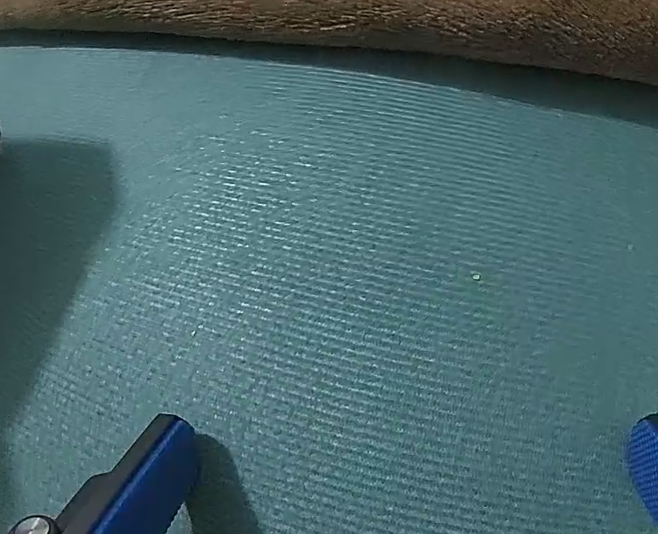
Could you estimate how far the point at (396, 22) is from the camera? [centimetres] 15.5 centimetres
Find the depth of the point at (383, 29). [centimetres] 15.8 centimetres
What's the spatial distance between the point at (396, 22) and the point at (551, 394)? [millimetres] 122 millimetres
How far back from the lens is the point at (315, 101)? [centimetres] 15.3 centimetres
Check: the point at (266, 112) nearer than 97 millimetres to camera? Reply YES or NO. NO
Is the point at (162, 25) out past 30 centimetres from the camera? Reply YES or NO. NO
